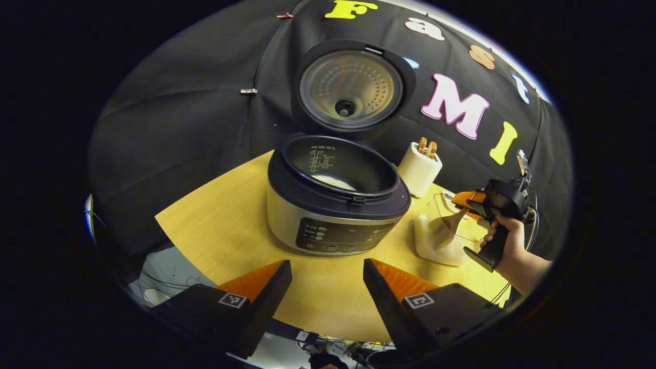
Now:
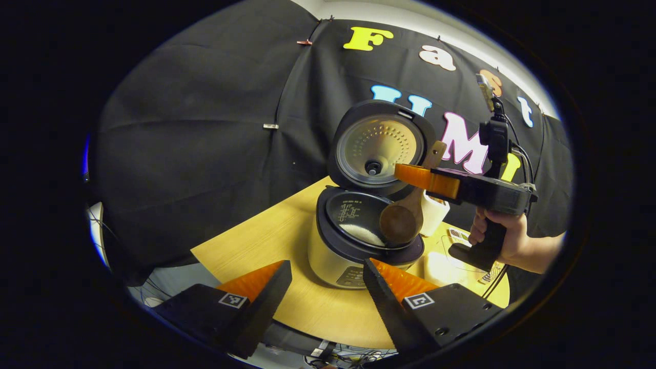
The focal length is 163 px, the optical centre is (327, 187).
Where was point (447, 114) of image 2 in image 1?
[436, 75]
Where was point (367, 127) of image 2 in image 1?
[334, 64]
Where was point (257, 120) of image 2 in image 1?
[234, 86]
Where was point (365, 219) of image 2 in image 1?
[340, 167]
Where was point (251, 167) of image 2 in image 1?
[230, 134]
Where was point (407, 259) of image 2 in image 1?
[388, 211]
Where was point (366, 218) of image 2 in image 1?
[341, 166]
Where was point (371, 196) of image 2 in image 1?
[344, 140]
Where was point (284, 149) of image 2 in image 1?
[263, 112]
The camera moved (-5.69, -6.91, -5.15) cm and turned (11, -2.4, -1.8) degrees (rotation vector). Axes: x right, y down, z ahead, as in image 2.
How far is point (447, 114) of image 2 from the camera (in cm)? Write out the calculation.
In image 1: (436, 75)
Lens distortion: too large to triangulate
Depth: about 62.1 cm
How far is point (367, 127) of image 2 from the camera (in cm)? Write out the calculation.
In image 1: (334, 64)
Lens distortion: too large to triangulate
Depth: about 31.5 cm
